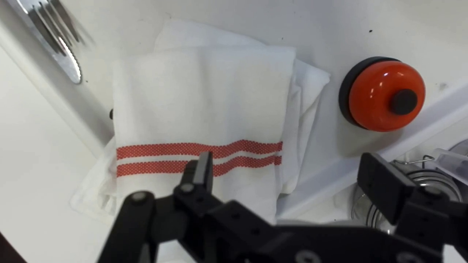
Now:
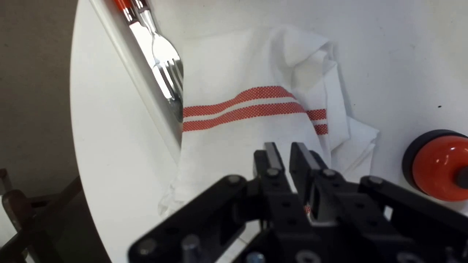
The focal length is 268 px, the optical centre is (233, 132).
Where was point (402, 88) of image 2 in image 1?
[329, 15]
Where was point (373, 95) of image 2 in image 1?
[300, 27]
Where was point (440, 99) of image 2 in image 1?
[370, 23]
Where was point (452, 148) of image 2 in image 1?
[385, 74]
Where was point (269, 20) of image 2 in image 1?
out of view
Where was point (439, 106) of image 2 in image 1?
[370, 30]
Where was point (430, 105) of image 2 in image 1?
[362, 31]
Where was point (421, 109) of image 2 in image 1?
[351, 37]
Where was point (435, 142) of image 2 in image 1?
[368, 71]
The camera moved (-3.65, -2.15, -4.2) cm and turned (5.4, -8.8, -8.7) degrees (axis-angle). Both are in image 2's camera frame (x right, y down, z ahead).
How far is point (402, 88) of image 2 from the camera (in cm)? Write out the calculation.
Same point in image 1: (329, 15)
Lens distortion: small
With the camera's turn undone = (329, 15) rotated by (-5.4, 8.8, 8.7) degrees = (390, 56)
Shift in y = 56 - 88 = -32 px
Pixels from centre = 56 - 132 = -76 px
Depth = (focal length * move down - pixels from centre * move ahead) / shift = (268 * (-2.15) - (-76) * (-4.2)) / (-32) = (-576.2 - 319.2) / (-32) = -895.4 / (-32) = 28.0 cm
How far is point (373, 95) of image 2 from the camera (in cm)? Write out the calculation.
Same point in image 1: (300, 27)
Lens distortion: small
With the camera's turn undone = (300, 27) rotated by (-5.4, 8.8, 8.7) degrees = (357, 65)
Shift in y = 65 - 95 = -30 px
Pixels from centre = 65 - 132 = -67 px
Depth = (focal length * move down - pixels from centre * move ahead) / shift = (268 * (-2.15) - (-67) * (-4.2)) / (-30) = (-576.2 - 281.4) / (-30) = -857.6 / (-30) = 28.6 cm
